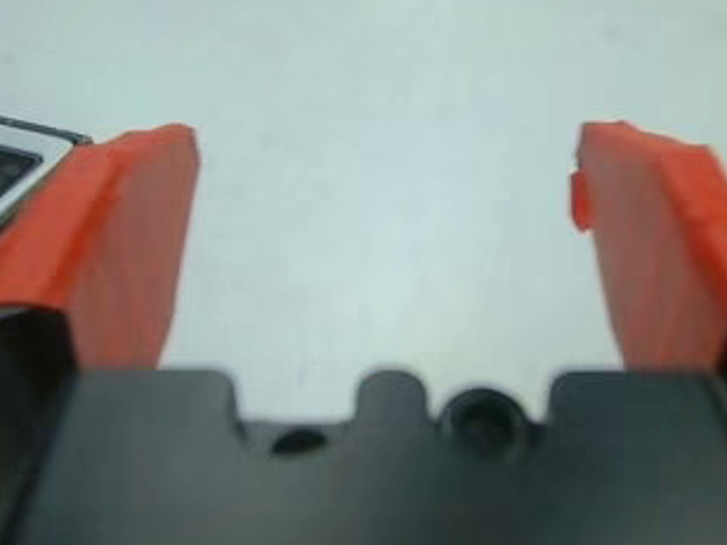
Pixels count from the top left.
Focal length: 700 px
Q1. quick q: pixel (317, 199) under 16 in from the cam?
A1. Yes

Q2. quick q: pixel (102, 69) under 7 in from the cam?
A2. No

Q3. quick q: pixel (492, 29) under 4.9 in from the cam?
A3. No

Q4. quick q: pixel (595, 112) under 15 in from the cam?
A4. Yes

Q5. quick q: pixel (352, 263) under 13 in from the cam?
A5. Yes

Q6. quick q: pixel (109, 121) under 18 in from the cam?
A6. Yes

